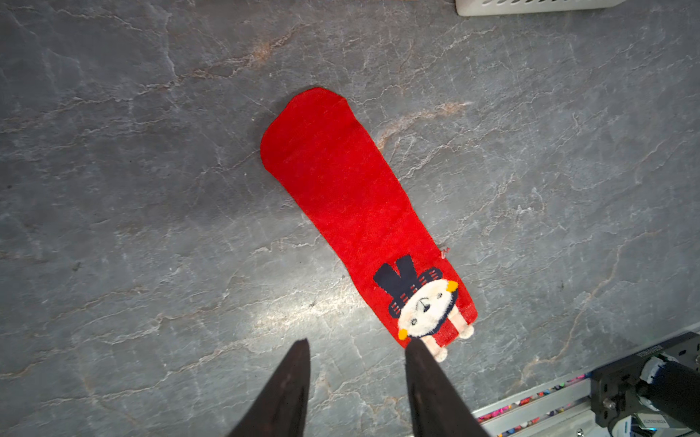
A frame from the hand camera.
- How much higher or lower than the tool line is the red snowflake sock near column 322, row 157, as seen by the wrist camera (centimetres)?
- up: 3.8 centimetres
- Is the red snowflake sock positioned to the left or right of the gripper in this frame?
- left
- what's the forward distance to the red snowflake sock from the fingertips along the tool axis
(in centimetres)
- approximately 13.4 centimetres
